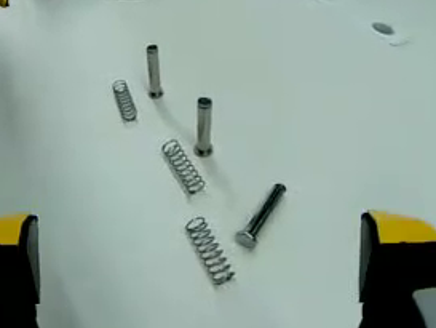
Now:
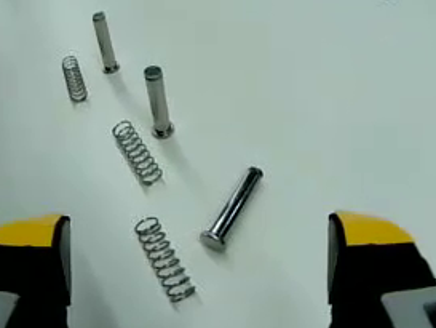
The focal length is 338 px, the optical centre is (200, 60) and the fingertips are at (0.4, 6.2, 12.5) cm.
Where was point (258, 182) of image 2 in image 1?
[282, 196]
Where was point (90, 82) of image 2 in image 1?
[139, 104]
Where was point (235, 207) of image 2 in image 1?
[263, 215]
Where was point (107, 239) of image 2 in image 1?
[154, 235]
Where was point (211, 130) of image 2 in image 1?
[244, 152]
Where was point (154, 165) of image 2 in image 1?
[198, 178]
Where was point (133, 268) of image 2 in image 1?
[179, 258]
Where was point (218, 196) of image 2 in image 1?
[249, 205]
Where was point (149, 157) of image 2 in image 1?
[193, 171]
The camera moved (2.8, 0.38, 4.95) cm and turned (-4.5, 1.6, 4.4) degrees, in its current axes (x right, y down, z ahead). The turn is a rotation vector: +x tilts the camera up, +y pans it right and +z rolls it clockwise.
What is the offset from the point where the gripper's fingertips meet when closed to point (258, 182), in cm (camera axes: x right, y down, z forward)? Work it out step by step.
In image 1: (282, 196)
Lens distortion: too large to triangulate
Depth by eye ≈ 20.7 cm
Right of the camera ≈ 3.8 cm
Down from the camera ≈ 7.9 cm
Offset = (right, down, depth) - fingertips = (3.8, 7.9, 20.7) - (0.4, 6.2, 12.5) = (3.4, 1.7, 8.2) cm
Between the fingers? no
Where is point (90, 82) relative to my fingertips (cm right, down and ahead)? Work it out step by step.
In image 1: (139, 104)
Lens distortion: too large to triangulate
Depth by eye ≈ 29.3 cm
Right of the camera ≈ -9.9 cm
Down from the camera ≈ 2.0 cm
Offset = (right, down, depth) - fingertips = (-9.9, 2.0, 29.3) - (0.4, 6.2, 12.5) = (-10.3, -4.2, 16.8) cm
Between the fingers? no
